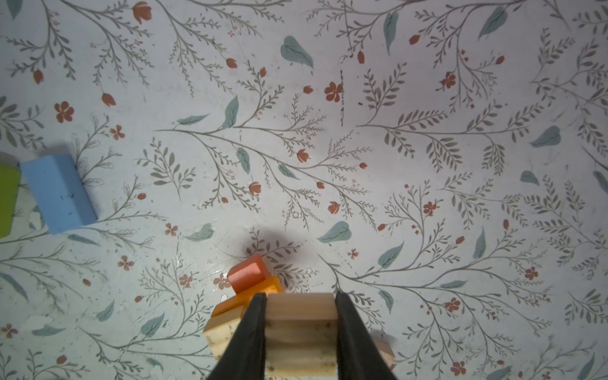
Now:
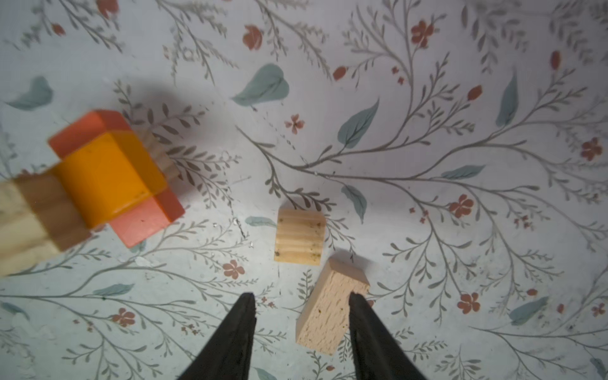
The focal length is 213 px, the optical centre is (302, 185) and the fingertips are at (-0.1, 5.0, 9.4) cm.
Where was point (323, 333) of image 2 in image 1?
out of view
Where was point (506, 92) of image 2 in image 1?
[478, 240]
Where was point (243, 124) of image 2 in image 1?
[322, 253]
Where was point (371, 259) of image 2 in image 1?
[394, 336]
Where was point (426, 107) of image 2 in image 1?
[431, 247]
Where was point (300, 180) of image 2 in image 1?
[353, 286]
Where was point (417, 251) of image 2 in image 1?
[424, 332]
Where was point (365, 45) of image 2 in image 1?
[397, 213]
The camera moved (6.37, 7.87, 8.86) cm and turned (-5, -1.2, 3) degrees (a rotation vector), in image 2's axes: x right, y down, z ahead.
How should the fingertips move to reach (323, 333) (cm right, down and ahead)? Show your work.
Same point in image 1: out of view, so can't triangulate
Estimated depth: about 14.7 cm
Right of the camera: about 1.5 cm
Down from the camera: about 9.6 cm
Offset = (right, down, depth) - fingertips = (1.5, 9.6, 14.7) - (-0.1, 5.0, 9.4) = (1.6, 4.6, 5.3) cm
If I closed now, would that point be between the fingertips? no
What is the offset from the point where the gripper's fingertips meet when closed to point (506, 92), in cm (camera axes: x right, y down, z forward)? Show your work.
Same point in image 1: (478, 240)
Lens distortion: small, but non-square pixels can throw off triangulation
Estimated depth: about 13.1 cm
Right of the camera: about 12.7 cm
Down from the camera: about -5.4 cm
Offset = (right, down, depth) - fingertips = (12.7, -5.4, 13.1) - (-0.1, 5.0, 9.4) = (12.8, -10.4, 3.7) cm
If I closed now, would that point be between the fingertips? no
